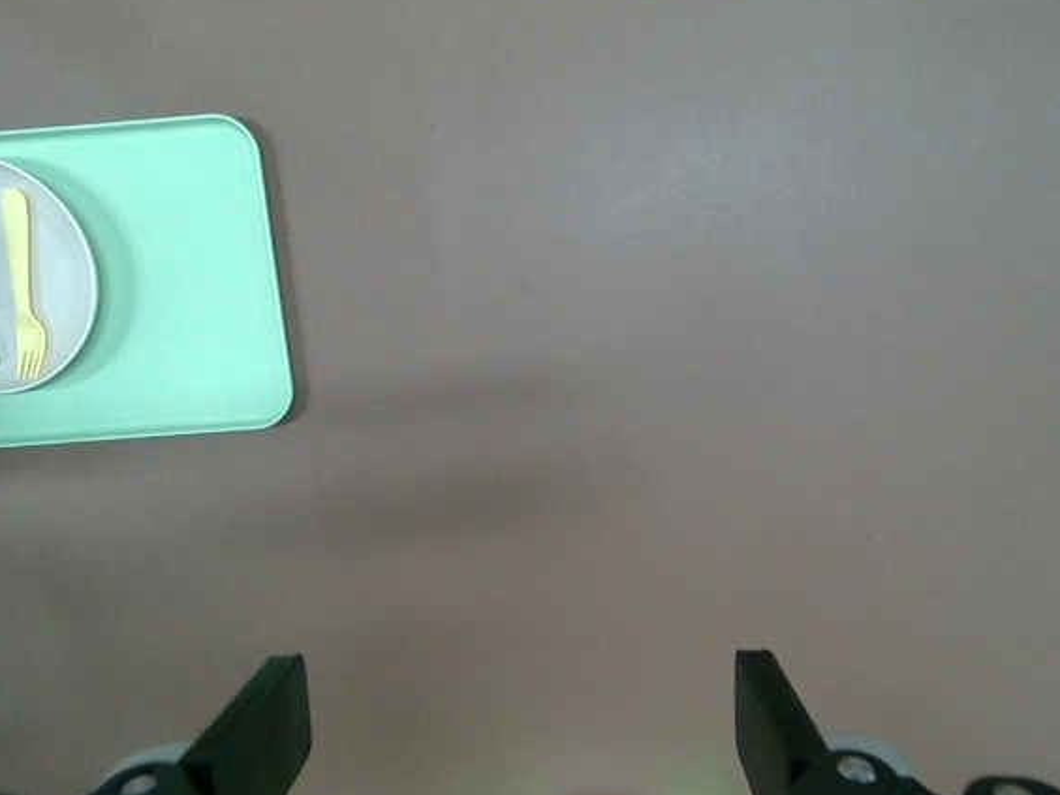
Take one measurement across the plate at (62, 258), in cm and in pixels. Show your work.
Actual size ≈ 18.0 cm
Opposite edges: (31, 175), (31, 388)
Apparent size = 388 − 175 = 213 px
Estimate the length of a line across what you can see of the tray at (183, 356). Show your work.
Actual size ≈ 26.6 cm
Opposite edges: (108, 125), (130, 437)
Apparent size = √((130 − 108)² + (437 − 125)²) = 313 px
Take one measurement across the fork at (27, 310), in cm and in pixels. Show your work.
Actual size ≈ 16.1 cm
Opposite edges: (15, 188), (34, 378)
Apparent size = √((34 − 15)² + (378 − 188)²) = 191 px
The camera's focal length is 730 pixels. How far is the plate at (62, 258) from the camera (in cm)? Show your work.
Depth = focal length × actual size ÷ apparent size = 730 × 18.0 ÷ 213 = 61.7 cm
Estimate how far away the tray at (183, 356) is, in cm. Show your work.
Depth = focal length × actual size ÷ apparent size = 730 × 26.6 ÷ 313 = 62.0 cm
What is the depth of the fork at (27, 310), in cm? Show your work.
Depth = focal length × actual size ÷ apparent size = 730 × 16.1 ÷ 191 = 61.5 cm
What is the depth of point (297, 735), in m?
0.144
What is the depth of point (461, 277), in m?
0.622
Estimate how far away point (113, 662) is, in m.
0.692
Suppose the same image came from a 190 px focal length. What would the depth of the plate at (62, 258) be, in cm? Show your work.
Depth = focal length × actual size ÷ apparent size = 190 × 18.0 ÷ 213 = 16.1 cm
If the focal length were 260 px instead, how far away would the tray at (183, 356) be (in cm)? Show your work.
Depth = focal length × actual size ÷ apparent size = 260 × 26.6 ÷ 313 = 22.1 cm
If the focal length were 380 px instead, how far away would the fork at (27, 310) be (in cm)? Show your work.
Depth = focal length × actual size ÷ apparent size = 380 × 16.1 ÷ 191 = 32.0 cm
